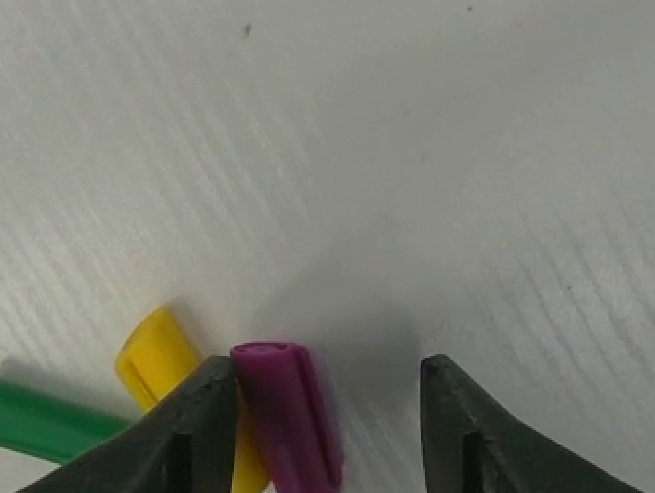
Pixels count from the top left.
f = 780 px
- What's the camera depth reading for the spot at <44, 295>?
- 155 millimetres.
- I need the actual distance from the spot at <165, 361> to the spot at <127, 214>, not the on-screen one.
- 29 millimetres.
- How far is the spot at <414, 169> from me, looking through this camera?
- 150 millimetres.
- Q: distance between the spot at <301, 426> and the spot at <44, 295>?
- 58 millimetres.
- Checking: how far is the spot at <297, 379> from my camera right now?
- 149 millimetres.
